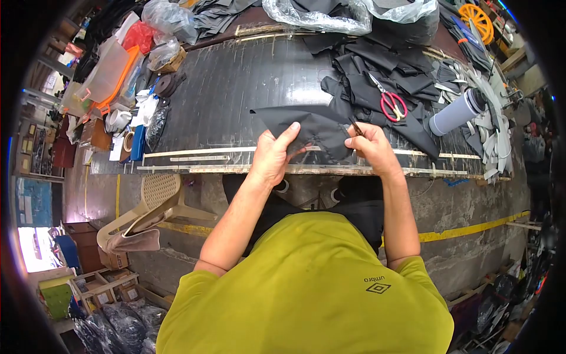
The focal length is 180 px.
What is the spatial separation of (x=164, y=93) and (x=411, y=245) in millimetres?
982

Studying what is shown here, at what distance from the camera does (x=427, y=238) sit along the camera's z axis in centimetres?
107.8

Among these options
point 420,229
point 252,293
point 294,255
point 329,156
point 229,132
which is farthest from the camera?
point 420,229

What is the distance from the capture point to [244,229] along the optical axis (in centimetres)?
35.5

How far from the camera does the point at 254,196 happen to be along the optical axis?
0.336 metres

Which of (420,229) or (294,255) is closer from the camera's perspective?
(294,255)

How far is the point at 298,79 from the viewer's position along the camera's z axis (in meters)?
0.543

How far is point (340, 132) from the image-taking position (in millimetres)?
323

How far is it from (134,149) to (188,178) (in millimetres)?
901

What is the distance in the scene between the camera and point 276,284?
233 mm

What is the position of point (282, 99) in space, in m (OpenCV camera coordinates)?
(-0.016, -0.262, 0.539)

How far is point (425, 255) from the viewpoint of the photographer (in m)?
1.073

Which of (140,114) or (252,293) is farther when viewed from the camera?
(140,114)

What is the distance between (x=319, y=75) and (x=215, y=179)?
1161 millimetres

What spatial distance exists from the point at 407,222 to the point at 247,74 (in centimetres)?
67.2

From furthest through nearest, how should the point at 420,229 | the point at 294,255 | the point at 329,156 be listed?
1. the point at 420,229
2. the point at 329,156
3. the point at 294,255

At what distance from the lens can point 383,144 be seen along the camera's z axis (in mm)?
293

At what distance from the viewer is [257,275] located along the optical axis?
249mm

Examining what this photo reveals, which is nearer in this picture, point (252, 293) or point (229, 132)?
point (252, 293)

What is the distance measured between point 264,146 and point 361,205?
1.294ft

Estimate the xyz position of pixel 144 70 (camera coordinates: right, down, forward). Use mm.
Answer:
(-711, -552, 559)

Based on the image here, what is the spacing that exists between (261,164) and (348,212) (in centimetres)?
37.2

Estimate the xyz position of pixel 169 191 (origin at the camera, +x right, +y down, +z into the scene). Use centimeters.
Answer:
(-69.5, 6.2, 91.2)
